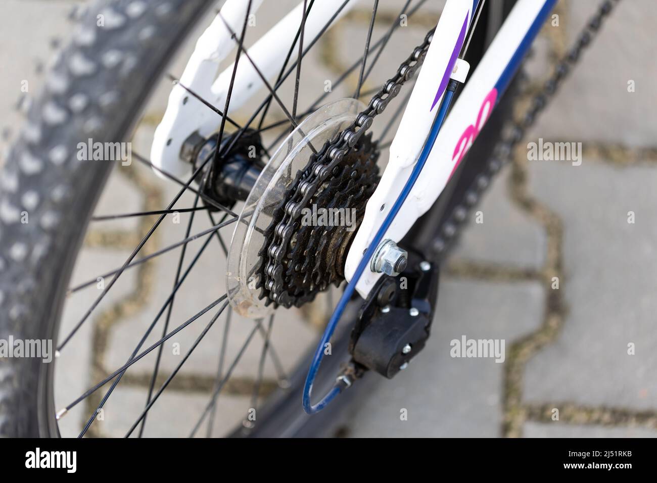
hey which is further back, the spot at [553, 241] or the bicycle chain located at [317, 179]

The spot at [553, 241], I'd say.

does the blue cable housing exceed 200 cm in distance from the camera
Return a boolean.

false

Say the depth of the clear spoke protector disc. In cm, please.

The camera is 71.0 cm from the clear spoke protector disc.

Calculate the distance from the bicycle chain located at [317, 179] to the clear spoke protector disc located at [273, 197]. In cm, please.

Roughly 3.0 cm.

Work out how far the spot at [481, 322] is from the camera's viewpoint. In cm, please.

I'd say 105.3 cm.

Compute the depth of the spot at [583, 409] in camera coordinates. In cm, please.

The depth is 100.7 cm.

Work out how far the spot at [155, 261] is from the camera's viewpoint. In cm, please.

107.5 cm.

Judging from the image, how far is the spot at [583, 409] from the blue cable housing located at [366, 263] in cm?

Approximately 36.8 cm.

